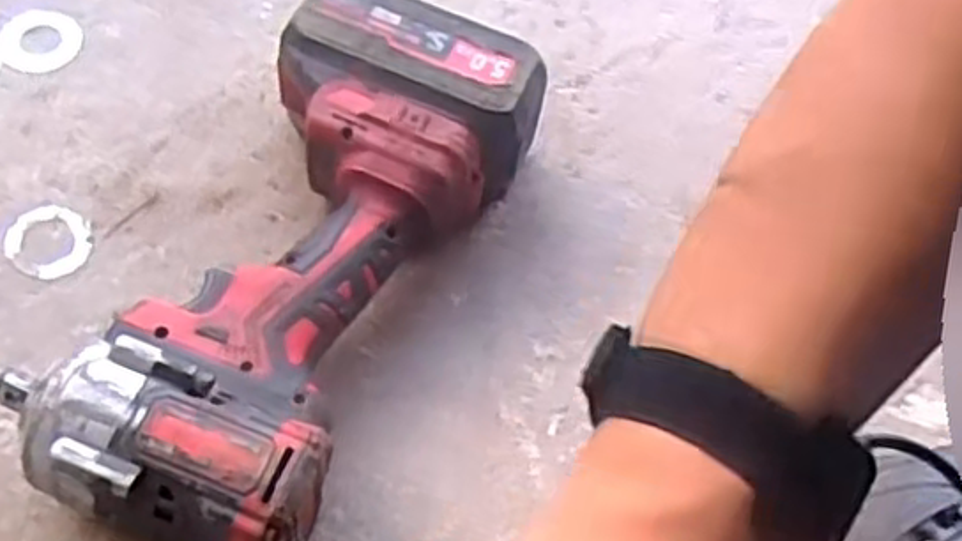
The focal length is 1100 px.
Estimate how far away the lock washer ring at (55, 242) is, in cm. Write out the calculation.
Endpoints: (2, 243), (93, 243)
Physical size ~ 4.3 cm
Size in the image = 93 - 2 = 91 px
Depth = focal length * physical size / size in the image = 1100 * 4.3 / 91 = 52.0 cm
